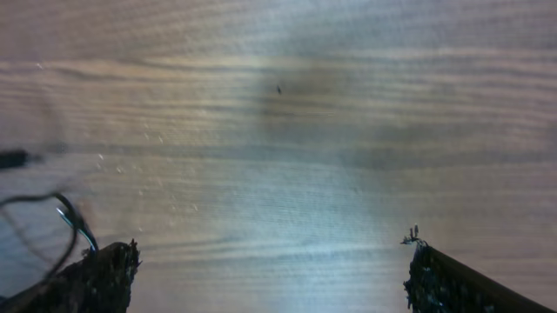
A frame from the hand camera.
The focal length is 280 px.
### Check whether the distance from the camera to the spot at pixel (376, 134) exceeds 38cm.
No

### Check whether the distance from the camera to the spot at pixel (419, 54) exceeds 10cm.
Yes

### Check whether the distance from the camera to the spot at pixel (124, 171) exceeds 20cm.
Yes

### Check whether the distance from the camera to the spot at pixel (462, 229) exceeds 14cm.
Yes

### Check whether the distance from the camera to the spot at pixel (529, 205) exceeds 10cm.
Yes

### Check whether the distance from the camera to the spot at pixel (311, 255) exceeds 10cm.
Yes

